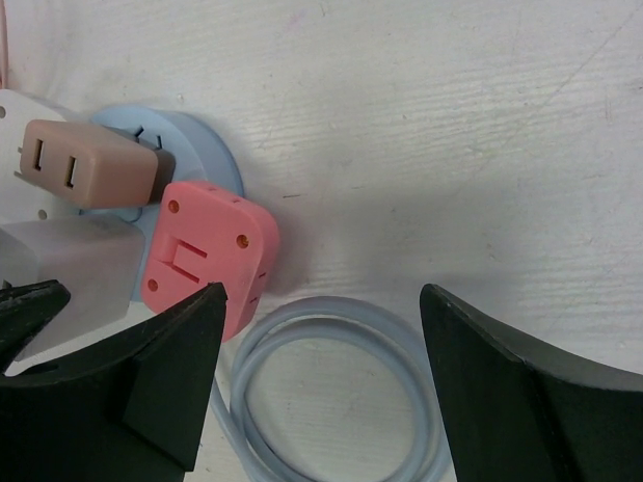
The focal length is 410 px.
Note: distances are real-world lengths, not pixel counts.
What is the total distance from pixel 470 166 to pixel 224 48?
134mm

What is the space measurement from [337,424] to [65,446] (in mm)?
177

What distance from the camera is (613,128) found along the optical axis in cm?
15.6

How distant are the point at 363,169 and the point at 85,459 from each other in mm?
155

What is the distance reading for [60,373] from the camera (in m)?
0.07

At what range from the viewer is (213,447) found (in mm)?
250

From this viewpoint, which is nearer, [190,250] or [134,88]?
[190,250]

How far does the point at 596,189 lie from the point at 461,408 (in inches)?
4.43

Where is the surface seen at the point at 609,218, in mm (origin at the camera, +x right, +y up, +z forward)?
(115, 9, 161)

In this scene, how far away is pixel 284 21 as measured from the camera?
19.4 centimetres

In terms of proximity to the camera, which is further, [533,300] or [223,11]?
[223,11]

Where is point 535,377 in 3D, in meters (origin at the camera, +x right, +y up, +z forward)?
(0.037, -0.023, 0.069)

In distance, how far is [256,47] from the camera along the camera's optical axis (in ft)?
0.66

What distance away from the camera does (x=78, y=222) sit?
0.617ft

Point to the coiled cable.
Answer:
(238, 406)

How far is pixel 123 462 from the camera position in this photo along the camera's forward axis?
0.248 feet

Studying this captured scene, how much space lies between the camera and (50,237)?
16.8 cm

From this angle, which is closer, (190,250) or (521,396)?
(521,396)
